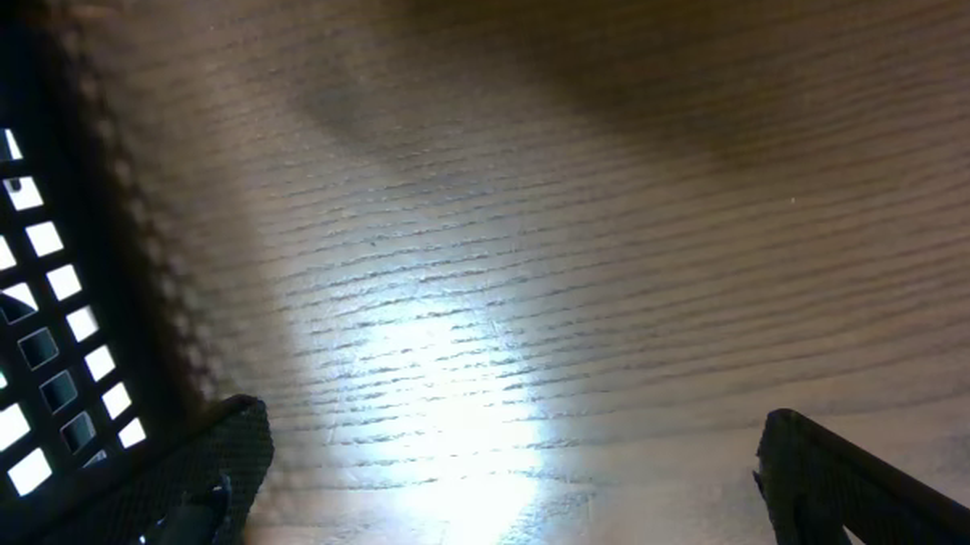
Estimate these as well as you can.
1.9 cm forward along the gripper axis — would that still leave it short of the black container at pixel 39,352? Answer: yep
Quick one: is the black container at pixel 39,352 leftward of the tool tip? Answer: yep
